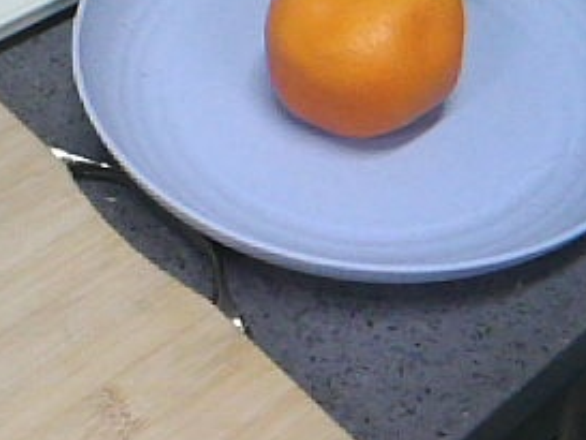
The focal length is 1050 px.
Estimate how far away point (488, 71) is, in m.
0.422
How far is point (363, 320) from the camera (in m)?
0.353
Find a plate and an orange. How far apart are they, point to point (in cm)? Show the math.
Plate: pixel (554, 127), depth ≈ 39.8 cm
Orange: pixel (363, 18), depth ≈ 36.9 cm
Offset across the image ≈ 8.3 cm
Depth offset = 39.8 - 36.9 = 2.9 cm
Total distance = √(offset across the image² + depth offset²) = √(8.3² + 2.9²) = 8.8 cm
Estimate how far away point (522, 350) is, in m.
0.344
